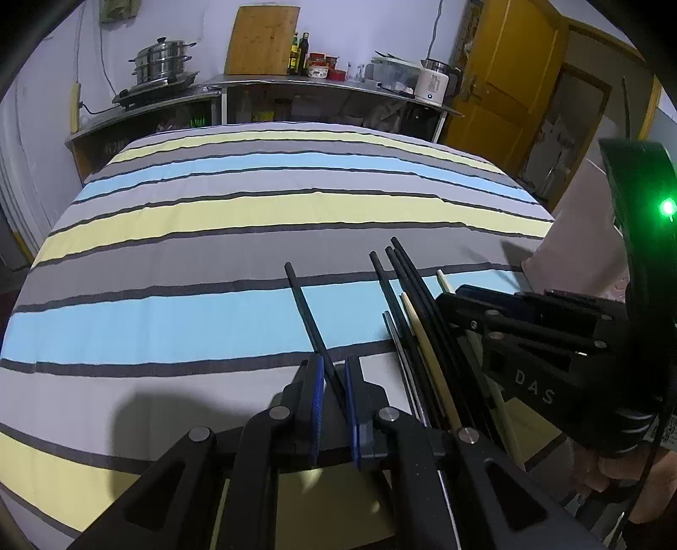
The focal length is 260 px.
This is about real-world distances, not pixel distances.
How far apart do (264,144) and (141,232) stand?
0.658 feet

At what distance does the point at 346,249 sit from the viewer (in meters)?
0.182

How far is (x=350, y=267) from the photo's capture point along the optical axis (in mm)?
172

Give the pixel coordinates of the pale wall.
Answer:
(169,25)

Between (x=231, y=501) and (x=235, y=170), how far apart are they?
27.2 cm

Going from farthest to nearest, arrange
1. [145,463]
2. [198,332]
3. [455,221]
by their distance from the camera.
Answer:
1. [455,221]
2. [198,332]
3. [145,463]

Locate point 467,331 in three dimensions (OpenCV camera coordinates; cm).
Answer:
(8.6, 2.3, 15.3)

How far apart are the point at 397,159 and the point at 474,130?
1.339 meters

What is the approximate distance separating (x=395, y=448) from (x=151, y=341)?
0.130 metres

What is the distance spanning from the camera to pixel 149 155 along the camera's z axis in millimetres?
251

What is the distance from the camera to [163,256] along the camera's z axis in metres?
0.151

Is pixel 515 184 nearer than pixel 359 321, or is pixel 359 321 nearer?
pixel 359 321

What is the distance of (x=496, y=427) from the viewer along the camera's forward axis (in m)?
0.114

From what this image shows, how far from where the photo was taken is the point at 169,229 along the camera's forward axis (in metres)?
0.167

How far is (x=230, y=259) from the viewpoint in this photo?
15.9 cm

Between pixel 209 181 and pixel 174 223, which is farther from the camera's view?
pixel 209 181

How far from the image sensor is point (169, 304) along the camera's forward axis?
13.1 centimetres

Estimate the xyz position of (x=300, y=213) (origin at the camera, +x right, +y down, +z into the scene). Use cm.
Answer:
(-2.8, -6.6, 19.9)
